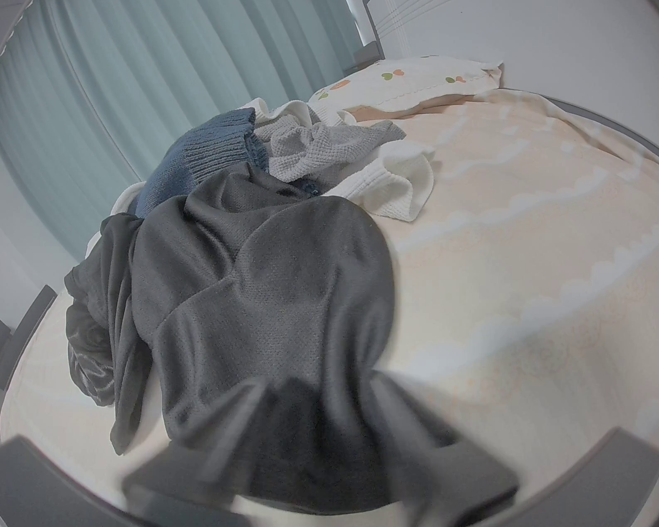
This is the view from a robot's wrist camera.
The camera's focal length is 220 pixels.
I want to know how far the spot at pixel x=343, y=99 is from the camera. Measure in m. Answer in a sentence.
The depth of the spot at pixel x=343, y=99 is 0.355 metres.

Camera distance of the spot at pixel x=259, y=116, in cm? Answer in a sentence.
The distance from the camera to the spot at pixel x=259, y=116 is 19.7 centimetres.

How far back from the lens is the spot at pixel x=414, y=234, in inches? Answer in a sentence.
The spot at pixel x=414, y=234 sits 5.6 inches from the camera.

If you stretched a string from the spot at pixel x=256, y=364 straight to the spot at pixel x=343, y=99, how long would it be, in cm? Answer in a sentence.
The Euclidean distance from the spot at pixel x=256, y=364 to the spot at pixel x=343, y=99 measures 45.3 centimetres.

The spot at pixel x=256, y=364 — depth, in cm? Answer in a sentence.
Measured from the camera, the spot at pixel x=256, y=364 is 9.4 centimetres away.

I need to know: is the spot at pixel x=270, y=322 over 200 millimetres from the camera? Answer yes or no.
no

